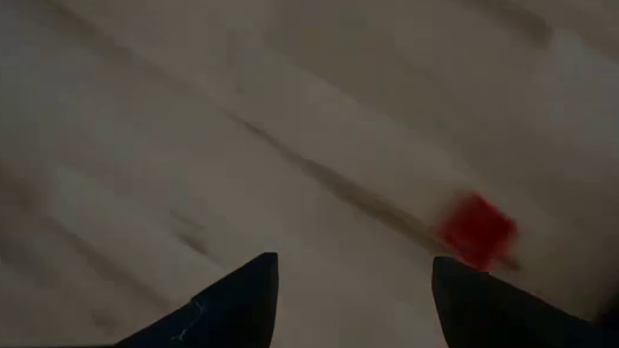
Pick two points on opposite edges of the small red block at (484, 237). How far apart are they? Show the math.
Physical span: about 3.7 cm
Opposite edges: (455, 212), (503, 254)
Apparent span = sqrt((503 - 455)^2 + (254 - 212)^2) = 64 px
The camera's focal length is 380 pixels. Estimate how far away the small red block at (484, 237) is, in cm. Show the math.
Distance from the camera = focal length * physical span / apparent span = 380 * 3.7 / 64 = 22.0 cm
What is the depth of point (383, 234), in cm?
24.0
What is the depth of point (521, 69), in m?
0.22
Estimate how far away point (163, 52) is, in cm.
24.9
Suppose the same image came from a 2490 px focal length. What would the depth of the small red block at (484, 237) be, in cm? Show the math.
Distance from the camera = focal length * physical span / apparent span = 2490 * 3.7 / 64 = 144.0 cm
